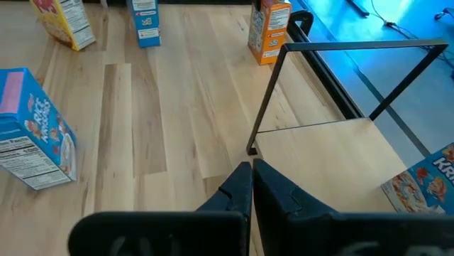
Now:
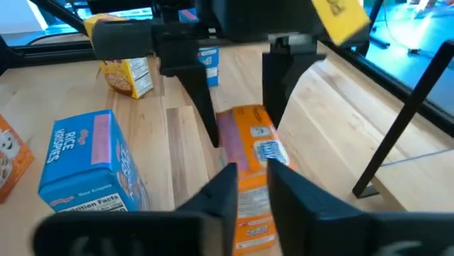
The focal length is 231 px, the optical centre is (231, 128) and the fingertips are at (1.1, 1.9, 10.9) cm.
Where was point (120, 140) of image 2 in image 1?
[35, 94]
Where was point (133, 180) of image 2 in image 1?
[51, 127]
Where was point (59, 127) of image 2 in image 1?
out of view
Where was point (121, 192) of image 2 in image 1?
[30, 135]
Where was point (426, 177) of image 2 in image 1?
[293, 143]
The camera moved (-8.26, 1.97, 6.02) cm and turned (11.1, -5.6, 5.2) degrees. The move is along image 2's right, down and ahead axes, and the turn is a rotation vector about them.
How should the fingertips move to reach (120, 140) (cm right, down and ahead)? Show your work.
Match in image 1: (35, 94)
Lens distortion: small
With the camera's turn undone = (35, 94) rotated by (-11.1, 5.6, -5.2) degrees = (71, 155)
Shift in x = 71 - 120 = -49 px
Pixels from centre = 71 - 231 = -160 px
Depth = (focal length * move right - pixels from centre * move ahead) / shift = (231 * (-8.26) - (-160) * 6.02) / (-49) = (-1908.06 - (-963.2)) / (-49) = -944.86 / (-49) = 19.3 cm
Right of the camera = (x - centre x) * depth / focal length = (120 - 231) * 19.3 / 231 = -9.3 cm
Down from the camera = (y - centre y) * depth / focal length = (140 - 128) * 19.3 / 231 = 1.0 cm
From the fingertips = (right, down, depth) - fingertips = (-9.3, 1.0, 19.3) - (1.1, 1.9, 10.9) = (-10.4, -0.9, 8.4) cm
Between the fingers? no
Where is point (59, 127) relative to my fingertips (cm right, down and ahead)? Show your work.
Match in image 1: out of view, so can't triangulate
Estimated depth ~ 17.0 cm
Right of the camera = (x - centre x) * depth / focal length = (59 - 231) * 17.0 / 231 = -12.7 cm
Down from the camera = (y - centre y) * depth / focal length = (127 - 128) * 17.0 / 231 = -0.1 cm
From the fingertips = (right, down, depth) - fingertips = (-12.7, -0.1, 17.0) - (1.1, 1.9, 10.9) = (-13.8, -2.0, 6.1) cm
Between the fingers? no
